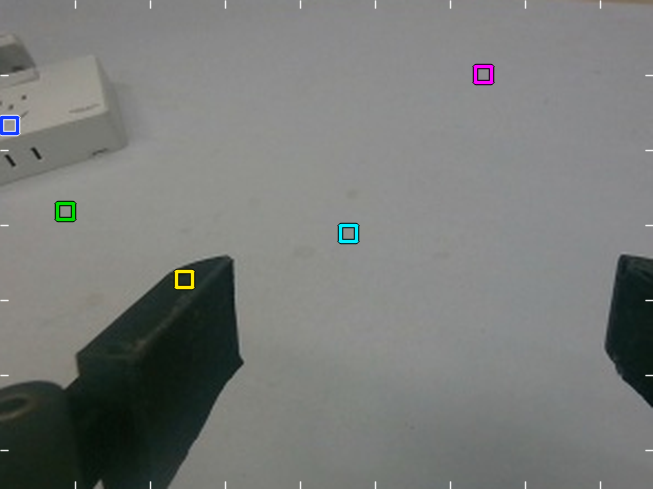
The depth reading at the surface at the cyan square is twenty-one centimetres.
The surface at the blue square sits twenty-seven centimetres from the camera.
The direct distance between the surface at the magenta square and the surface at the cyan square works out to seventeen centimetres.
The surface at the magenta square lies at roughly thirty-one centimetres from the camera.
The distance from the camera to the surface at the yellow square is nine centimetres.
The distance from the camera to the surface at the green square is twenty-five centimetres.
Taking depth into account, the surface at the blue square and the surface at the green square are seven centimetres apart.
